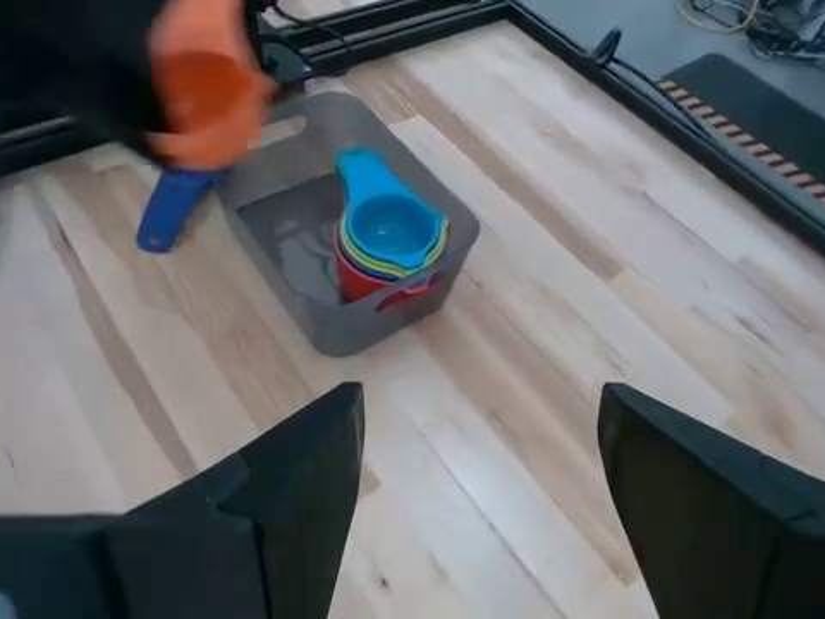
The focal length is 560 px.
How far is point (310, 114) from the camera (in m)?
0.478
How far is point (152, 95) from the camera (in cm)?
22.0
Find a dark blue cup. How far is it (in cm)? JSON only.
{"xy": [171, 210], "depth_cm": 45.7}
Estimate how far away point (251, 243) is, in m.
0.442
